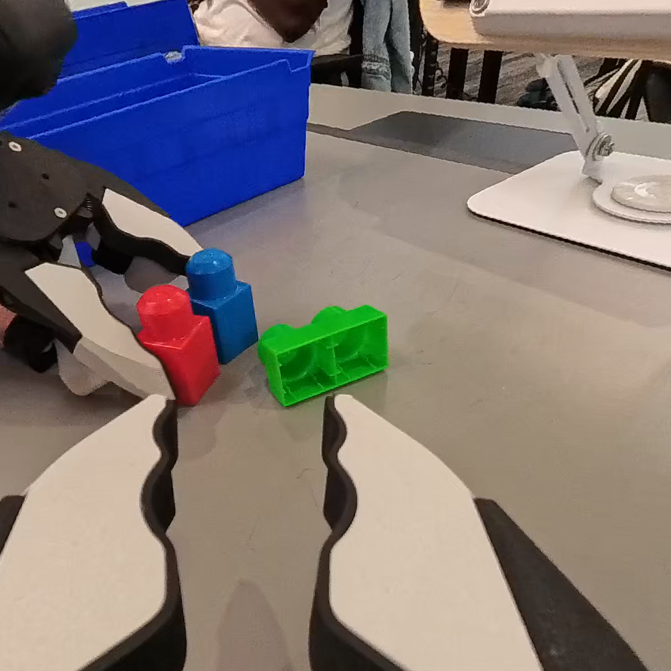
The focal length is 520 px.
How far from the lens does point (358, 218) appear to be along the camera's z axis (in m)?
0.473

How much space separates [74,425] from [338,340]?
15.0cm

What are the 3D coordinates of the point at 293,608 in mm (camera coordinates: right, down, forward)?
(-16, 100, 176)

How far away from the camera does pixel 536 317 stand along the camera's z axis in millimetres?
335

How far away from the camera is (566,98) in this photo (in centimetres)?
43.9

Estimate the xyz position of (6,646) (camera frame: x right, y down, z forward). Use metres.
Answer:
(-0.042, 0.039, 0.054)

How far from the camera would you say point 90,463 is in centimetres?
9.1

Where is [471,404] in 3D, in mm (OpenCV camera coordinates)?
(64, 37, 270)

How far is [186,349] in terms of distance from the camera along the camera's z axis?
26.1cm

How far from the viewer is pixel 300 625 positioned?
17.0 cm

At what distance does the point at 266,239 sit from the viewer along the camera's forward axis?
1.482ft

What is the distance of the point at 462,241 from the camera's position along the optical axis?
1.394 ft

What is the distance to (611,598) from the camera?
18.2 cm
